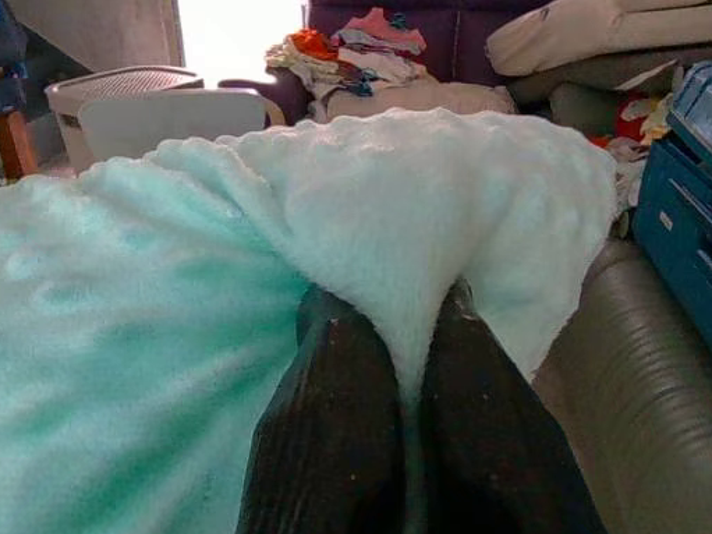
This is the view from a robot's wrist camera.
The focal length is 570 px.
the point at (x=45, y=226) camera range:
0.128 m
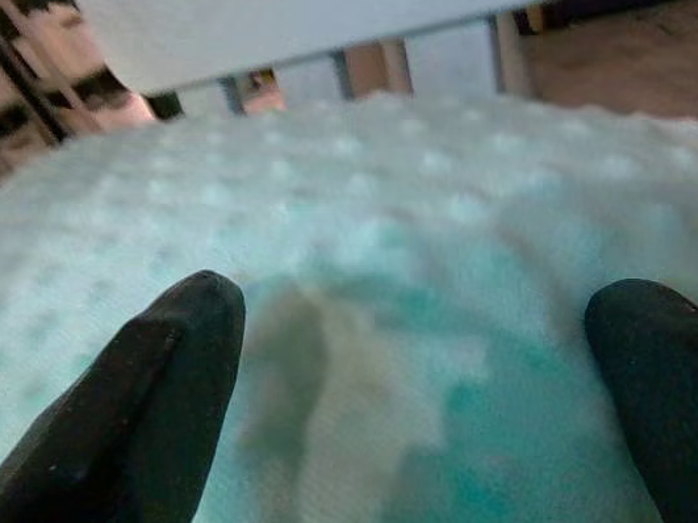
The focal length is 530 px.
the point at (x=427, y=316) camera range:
0.115 m
